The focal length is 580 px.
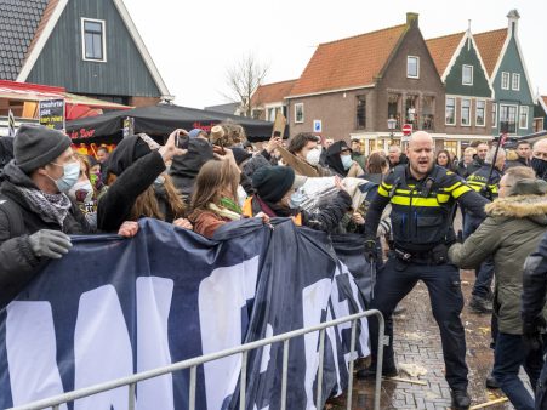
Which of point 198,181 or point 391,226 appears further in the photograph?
point 391,226

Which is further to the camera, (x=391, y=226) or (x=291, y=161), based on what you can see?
(x=291, y=161)

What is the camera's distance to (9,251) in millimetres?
2502

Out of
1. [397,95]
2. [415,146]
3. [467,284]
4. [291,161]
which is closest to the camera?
[415,146]

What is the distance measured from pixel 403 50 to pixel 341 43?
19.5ft

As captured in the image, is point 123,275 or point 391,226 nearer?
point 123,275

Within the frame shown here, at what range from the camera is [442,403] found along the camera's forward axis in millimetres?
4685

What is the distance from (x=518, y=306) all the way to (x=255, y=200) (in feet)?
6.96

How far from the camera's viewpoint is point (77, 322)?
2939 mm

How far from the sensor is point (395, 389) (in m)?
4.95

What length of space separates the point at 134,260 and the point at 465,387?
2.95 m

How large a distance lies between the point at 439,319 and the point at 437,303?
5.1 inches

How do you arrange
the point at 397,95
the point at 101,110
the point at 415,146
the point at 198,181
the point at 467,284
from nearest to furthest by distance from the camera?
the point at 198,181 < the point at 415,146 < the point at 467,284 < the point at 101,110 < the point at 397,95

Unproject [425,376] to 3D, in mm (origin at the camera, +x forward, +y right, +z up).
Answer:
(5225, 1380, -1562)

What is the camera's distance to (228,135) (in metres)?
6.69

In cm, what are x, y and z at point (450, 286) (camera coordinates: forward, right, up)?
(469, 145, -67)

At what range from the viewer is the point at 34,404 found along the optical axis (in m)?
1.95

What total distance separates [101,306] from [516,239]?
2.87m

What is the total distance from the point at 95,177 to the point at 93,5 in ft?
59.8

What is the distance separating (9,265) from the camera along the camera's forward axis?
249 cm

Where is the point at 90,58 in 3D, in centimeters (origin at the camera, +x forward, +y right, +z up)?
(2227, -701, 560)

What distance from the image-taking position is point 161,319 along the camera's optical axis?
3.31 metres

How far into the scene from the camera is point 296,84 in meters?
46.7
